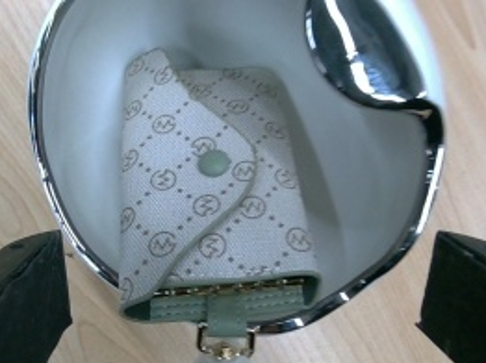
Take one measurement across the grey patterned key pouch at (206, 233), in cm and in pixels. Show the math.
Real span ≈ 5.9 cm
Endpoints: (122, 232), (309, 235)
Apparent span = sqrt((309 - 122)^2 + (235 - 232)^2) = 187 px
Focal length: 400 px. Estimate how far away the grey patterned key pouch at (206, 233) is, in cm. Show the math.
Depth = focal length * real span / apparent span = 400 * 5.9 / 187 = 12.6 cm
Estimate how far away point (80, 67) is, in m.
0.141
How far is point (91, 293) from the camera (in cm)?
20.4
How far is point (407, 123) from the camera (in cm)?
11.8
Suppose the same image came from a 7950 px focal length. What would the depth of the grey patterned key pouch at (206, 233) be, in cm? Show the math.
Depth = focal length * real span / apparent span = 7950 * 5.9 / 187 = 250.8 cm
